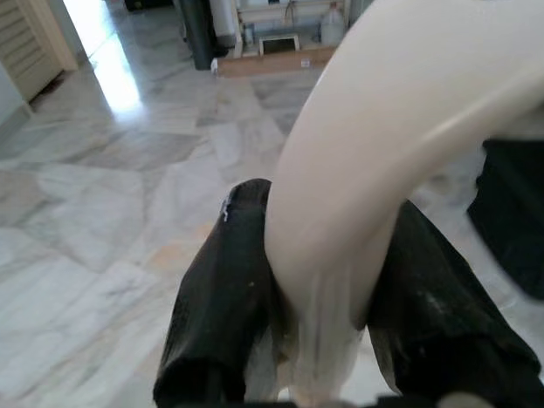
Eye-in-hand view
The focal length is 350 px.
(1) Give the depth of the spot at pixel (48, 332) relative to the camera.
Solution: Measured from the camera, the spot at pixel (48, 332) is 0.917 metres away.
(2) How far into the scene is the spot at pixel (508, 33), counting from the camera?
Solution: Measured from the camera, the spot at pixel (508, 33) is 0.060 metres away.
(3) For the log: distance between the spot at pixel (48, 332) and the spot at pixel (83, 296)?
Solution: The estimated distance from the spot at pixel (83, 296) to the spot at pixel (48, 332) is 0.114 metres.
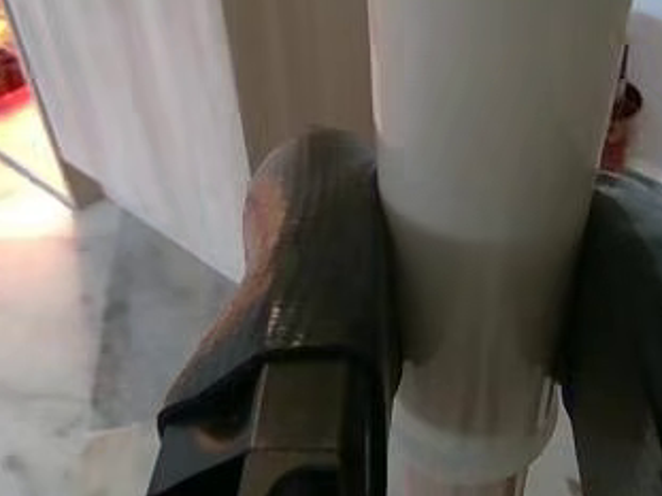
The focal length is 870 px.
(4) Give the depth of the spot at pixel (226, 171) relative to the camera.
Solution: Measured from the camera, the spot at pixel (226, 171) is 0.877 metres away.
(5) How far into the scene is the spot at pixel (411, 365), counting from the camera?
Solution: Measured from the camera, the spot at pixel (411, 365) is 0.094 metres away.
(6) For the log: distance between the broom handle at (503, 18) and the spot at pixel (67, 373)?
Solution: The estimated distance from the spot at pixel (67, 373) to the broom handle at (503, 18) is 1.046 metres.
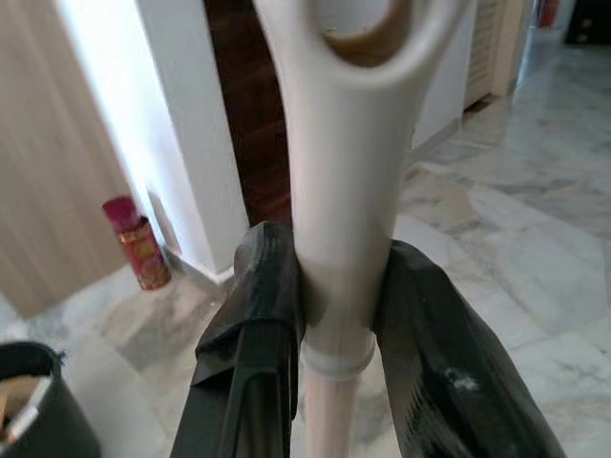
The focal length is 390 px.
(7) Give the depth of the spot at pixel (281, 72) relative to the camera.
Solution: Measured from the camera, the spot at pixel (281, 72) is 0.061 metres away.
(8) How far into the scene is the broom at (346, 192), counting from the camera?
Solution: Measured from the camera, the broom at (346, 192) is 0.067 metres away.
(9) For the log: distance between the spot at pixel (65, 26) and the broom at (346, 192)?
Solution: The estimated distance from the broom at (346, 192) to the spot at pixel (65, 26) is 1.235 metres.
